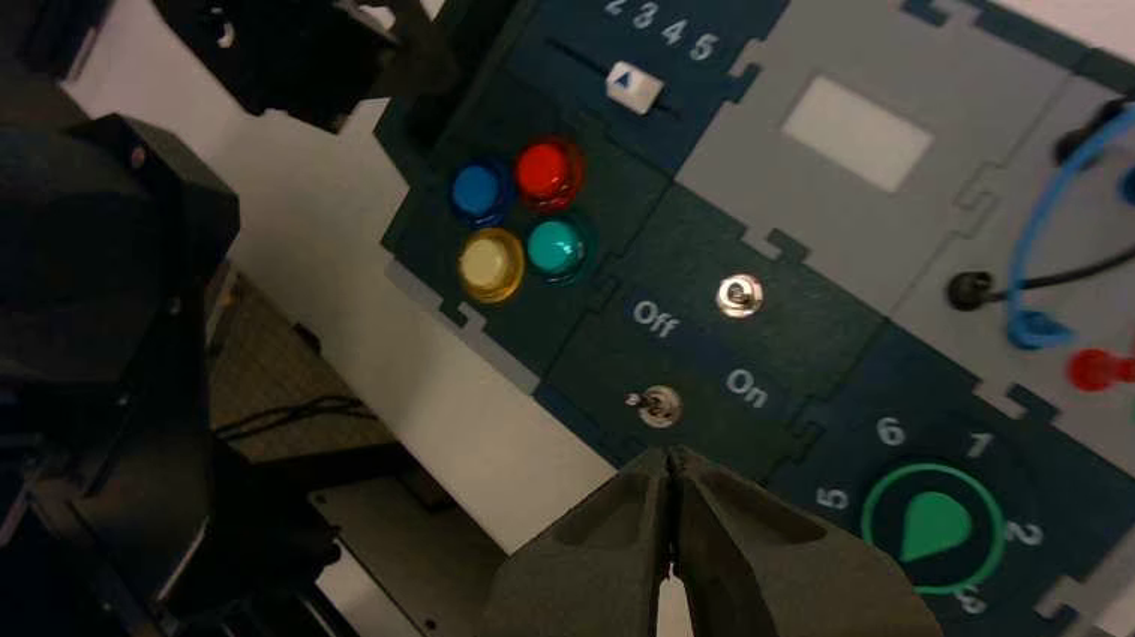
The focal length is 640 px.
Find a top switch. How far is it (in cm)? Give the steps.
Position in the image: (633, 89)
Endpoints: (609, 75), (654, 99)
Size in the image = √((654 − 609)² + (99 − 75)²) = 51 px
True size ≈ 2.0 cm
Depth = focal length × true size ÷ size in the image = 640 × 2.0 ÷ 51 = 25.1 cm
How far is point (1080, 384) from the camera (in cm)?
20.7
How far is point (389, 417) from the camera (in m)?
0.415
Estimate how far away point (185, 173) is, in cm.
32.6
